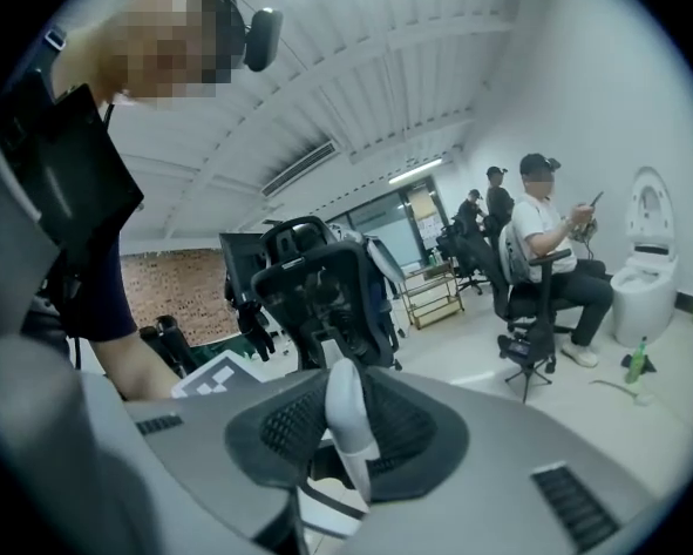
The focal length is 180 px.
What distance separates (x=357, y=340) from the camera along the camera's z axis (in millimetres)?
813

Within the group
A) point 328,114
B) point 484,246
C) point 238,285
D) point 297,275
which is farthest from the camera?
point 328,114

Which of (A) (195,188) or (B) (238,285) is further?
(A) (195,188)

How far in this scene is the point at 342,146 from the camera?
2483mm

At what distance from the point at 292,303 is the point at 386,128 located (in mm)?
3058

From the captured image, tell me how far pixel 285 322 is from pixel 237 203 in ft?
10.294

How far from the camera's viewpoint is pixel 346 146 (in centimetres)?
251.3

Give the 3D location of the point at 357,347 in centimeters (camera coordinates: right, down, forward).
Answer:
(4.9, 33.6, 81.0)

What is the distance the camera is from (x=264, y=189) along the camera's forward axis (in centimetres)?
254.7

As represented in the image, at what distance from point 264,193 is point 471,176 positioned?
168.21 inches

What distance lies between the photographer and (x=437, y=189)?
366.3cm

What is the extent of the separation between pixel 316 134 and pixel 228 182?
4.927 feet

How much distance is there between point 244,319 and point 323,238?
6.903 feet

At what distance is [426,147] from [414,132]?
89.3cm

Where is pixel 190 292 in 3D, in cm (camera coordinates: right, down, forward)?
(-289.6, 28.8, 267.7)

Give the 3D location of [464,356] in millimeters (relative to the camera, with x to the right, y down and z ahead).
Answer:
(953, 640, 1199)

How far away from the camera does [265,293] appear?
2.441ft

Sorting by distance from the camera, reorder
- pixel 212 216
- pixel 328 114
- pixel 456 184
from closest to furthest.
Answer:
pixel 328 114, pixel 212 216, pixel 456 184

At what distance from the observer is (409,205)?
4015mm

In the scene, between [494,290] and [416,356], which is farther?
[416,356]

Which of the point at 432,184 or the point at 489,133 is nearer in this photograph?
the point at 489,133

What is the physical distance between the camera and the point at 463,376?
1.010 meters

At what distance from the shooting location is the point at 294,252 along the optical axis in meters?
0.637
